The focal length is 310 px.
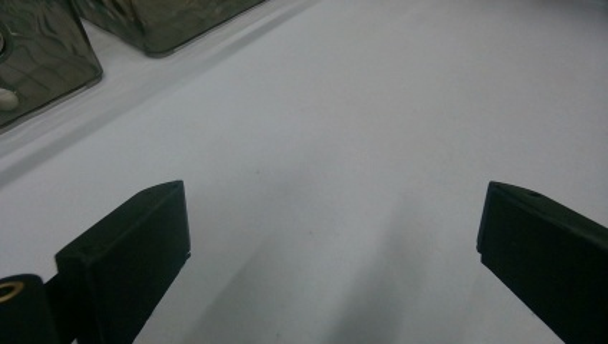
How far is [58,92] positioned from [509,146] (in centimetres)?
25.4

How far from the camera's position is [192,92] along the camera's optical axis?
182mm

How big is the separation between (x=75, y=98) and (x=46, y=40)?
0.104ft

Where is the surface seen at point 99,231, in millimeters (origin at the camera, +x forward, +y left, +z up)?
(63, 42, -12)

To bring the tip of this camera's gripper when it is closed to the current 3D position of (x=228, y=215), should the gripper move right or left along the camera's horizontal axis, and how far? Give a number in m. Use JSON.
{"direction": "left", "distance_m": 0.043}

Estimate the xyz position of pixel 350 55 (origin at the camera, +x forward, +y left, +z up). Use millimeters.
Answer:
(222, -33, 84)

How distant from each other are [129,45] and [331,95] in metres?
0.136

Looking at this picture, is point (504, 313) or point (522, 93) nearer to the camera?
point (504, 313)

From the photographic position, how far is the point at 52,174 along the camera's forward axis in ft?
0.461

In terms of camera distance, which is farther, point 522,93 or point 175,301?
point 522,93

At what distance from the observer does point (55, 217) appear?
0.128 m

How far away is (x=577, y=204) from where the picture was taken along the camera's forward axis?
163 millimetres

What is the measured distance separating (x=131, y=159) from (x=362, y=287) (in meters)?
0.121

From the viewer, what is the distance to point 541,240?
68mm

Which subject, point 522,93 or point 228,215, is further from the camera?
point 522,93

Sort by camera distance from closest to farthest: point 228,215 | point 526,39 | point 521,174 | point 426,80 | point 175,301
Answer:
point 175,301
point 228,215
point 521,174
point 426,80
point 526,39

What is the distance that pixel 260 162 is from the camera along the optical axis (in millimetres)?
157

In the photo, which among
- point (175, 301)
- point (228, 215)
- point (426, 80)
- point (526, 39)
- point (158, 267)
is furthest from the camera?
point (526, 39)

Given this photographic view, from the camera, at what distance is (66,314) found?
0.054 m

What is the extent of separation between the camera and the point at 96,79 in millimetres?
178

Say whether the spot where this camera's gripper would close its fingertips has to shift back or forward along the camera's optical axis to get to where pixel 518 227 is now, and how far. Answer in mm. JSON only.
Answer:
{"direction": "back", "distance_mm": 39}

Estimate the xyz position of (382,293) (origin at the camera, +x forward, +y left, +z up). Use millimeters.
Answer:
(124, -31, -48)

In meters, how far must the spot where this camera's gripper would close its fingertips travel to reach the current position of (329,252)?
0.033

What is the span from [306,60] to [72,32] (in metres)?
0.131

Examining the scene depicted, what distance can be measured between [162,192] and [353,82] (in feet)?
0.514

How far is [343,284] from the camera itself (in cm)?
12.5

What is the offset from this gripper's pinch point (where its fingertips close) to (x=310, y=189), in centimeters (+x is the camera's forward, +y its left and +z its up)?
(3.7, 0.7, -0.1)
